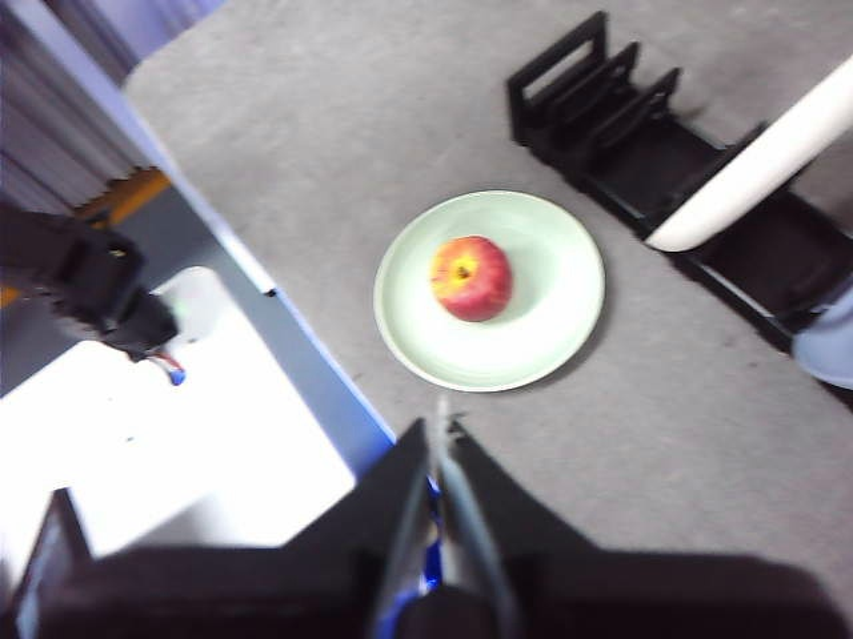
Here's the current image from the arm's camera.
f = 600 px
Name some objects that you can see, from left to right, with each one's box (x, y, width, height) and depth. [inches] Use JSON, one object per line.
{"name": "light green plate", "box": [375, 190, 229, 201], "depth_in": 20.8}
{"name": "red apple", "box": [430, 236, 83, 85], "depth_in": 19.4}
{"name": "black dish rack", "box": [506, 12, 347, 341], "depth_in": 22.7}

